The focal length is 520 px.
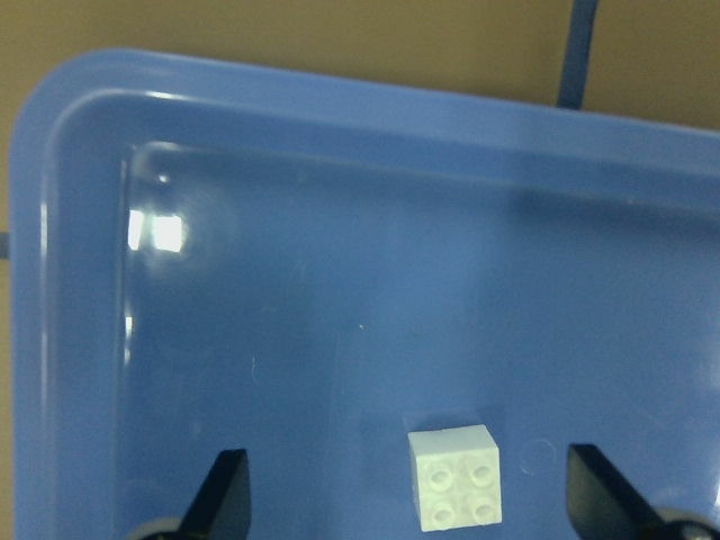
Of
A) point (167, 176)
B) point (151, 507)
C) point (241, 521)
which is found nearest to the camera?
point (241, 521)

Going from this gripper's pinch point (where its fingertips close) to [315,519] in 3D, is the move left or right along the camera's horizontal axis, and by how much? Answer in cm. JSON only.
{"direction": "left", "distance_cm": 3.2}

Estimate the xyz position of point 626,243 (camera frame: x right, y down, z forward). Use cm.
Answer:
(10.0, -1.1, 19.9)

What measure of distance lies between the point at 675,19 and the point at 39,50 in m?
0.223

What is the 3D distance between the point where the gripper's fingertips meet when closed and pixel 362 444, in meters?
0.050

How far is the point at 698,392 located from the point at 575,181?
10.2cm

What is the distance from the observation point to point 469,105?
15.9cm

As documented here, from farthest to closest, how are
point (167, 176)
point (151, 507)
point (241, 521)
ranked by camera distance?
point (151, 507), point (167, 176), point (241, 521)

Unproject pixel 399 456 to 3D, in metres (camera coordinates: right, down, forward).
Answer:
(0.015, 0.074, 0.209)

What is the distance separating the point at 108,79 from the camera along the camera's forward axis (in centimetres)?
15.3

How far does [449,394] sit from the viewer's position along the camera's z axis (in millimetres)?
206

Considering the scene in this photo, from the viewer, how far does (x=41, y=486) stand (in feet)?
0.587

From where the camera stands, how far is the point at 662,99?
0.191 meters

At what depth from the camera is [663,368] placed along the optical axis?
20.9 centimetres

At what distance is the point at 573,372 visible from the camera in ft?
0.679

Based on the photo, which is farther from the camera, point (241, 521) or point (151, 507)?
point (151, 507)

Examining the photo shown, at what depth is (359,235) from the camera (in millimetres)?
193

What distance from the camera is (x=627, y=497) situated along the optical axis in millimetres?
115

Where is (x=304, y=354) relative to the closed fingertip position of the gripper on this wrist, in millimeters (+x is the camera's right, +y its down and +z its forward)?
(-35, -26, 39)

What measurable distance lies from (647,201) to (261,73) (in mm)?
147

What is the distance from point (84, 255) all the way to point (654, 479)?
24.0 cm

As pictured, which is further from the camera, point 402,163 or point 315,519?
point 315,519

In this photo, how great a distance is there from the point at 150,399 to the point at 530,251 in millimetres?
155

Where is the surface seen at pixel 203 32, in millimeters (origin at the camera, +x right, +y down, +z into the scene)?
(-55, -82, 179)

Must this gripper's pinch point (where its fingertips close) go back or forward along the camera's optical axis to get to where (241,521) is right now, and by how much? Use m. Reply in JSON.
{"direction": "back", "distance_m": 0.023}

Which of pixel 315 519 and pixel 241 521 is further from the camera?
pixel 315 519

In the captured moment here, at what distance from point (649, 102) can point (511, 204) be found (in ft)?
0.204
